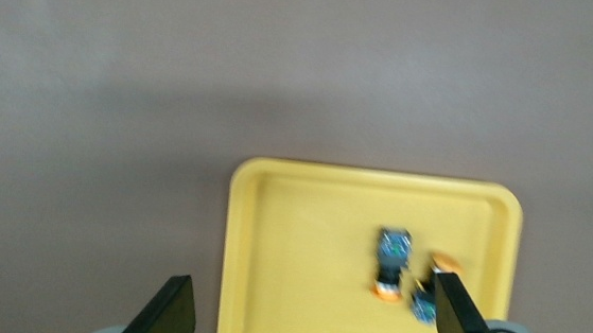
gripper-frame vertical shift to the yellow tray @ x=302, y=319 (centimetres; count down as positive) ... 21.1
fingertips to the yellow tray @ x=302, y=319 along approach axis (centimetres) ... 31.7
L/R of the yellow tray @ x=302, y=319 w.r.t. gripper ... left
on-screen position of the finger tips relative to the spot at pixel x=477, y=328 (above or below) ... above
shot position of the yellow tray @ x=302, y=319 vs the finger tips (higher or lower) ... lower
